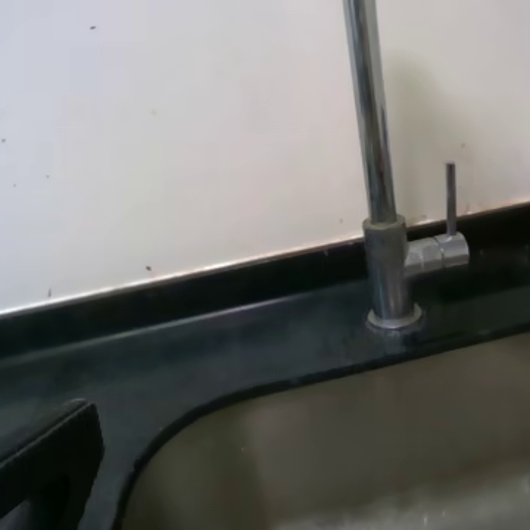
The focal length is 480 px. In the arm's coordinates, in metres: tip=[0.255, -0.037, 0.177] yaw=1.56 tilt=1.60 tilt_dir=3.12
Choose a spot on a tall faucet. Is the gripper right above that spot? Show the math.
Tall faucet: at (373, 177)
Going straight down, the gripper lands: below the picture
Error right in the picture ≈ 0.019 m
Error up in the picture ≈ 0.324 m
Picture right, in the arm's axes = (cos(yaw), sin(yaw)) = (cos(1.56), sin(1.56)) = (0.011, 1.000)
Picture up, in the arm's axes = (-sin(yaw), cos(yaw)) = (-1.000, 0.011)
Move = error right × picture right + error up × picture up = 0.019 × (0.011, 1.000) + 0.324 × (-1.000, 0.011) = (-0.324, 0.023) m
New position = tip + move = (0.255, -0.037) + (-0.324, 0.023) = (-0.069, -0.014) m
Length of the move = √((-0.324)² + 0.023²) = 0.325 m
Lined up (within 0.02 m)? 0.325 ≥ 0.02, so no
